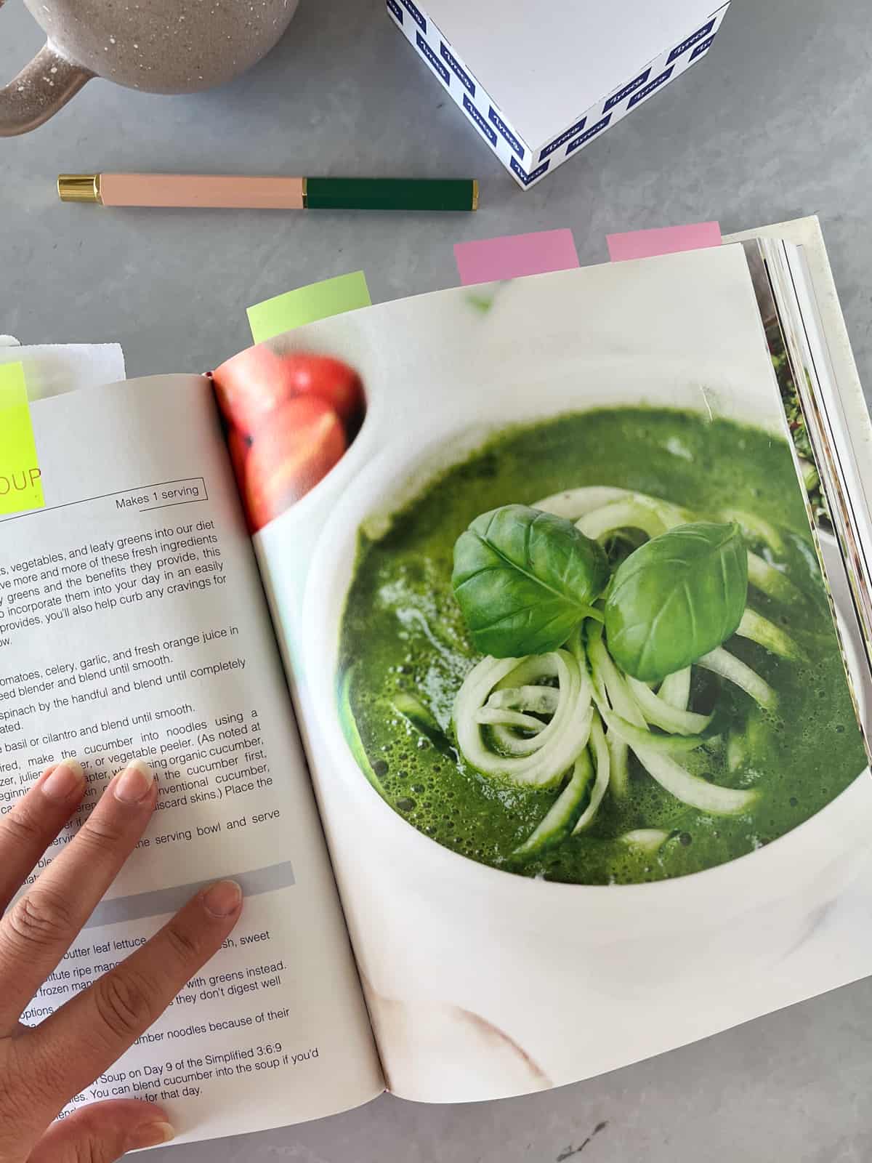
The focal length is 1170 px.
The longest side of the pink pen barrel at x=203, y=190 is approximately 7 centimetres.
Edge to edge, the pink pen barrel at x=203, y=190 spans 1 centimetre.
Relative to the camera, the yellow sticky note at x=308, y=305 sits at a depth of 36 centimetres.
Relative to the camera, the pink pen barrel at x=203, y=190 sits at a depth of 40 centimetres.
